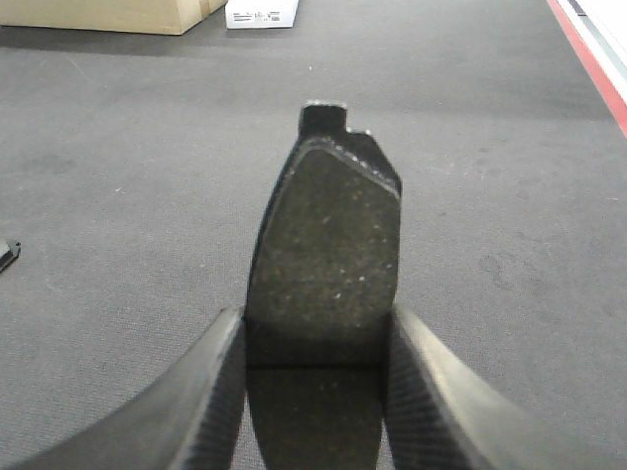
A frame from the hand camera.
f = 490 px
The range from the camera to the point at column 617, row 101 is 711 millimeters.
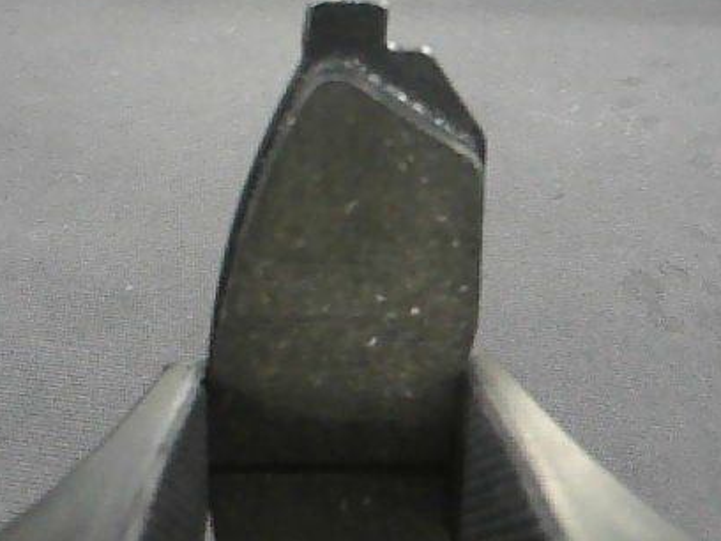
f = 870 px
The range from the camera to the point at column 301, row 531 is 127 millimeters.
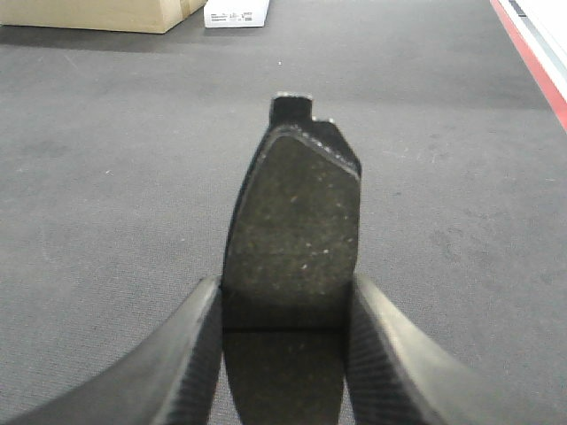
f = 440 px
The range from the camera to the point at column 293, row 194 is 115 millimeters.
